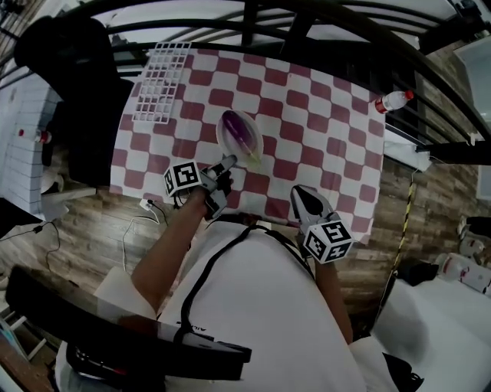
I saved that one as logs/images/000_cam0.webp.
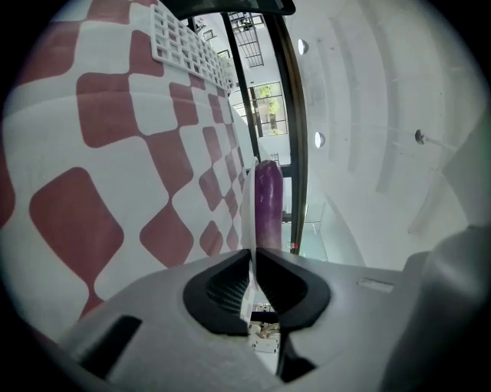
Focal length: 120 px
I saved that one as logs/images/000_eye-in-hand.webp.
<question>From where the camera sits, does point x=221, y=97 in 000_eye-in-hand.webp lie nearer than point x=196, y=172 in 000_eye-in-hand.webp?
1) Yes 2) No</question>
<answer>2)</answer>
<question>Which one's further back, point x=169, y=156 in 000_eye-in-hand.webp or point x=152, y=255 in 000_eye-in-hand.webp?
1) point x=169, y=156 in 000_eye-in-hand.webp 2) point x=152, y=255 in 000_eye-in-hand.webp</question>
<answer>1)</answer>
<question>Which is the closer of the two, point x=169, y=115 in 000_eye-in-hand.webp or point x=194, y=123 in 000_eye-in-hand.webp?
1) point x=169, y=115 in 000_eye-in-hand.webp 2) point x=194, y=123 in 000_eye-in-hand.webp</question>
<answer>1)</answer>
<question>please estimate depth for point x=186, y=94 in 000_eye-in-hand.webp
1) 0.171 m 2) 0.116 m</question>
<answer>1)</answer>
